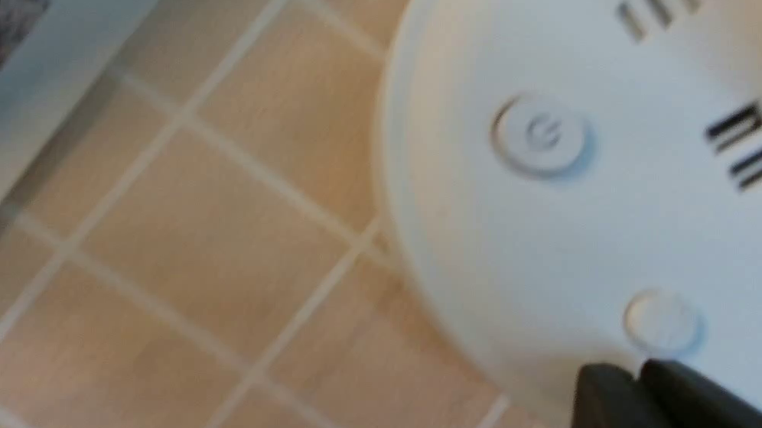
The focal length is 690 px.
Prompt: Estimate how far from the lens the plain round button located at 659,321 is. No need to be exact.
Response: 5 inches

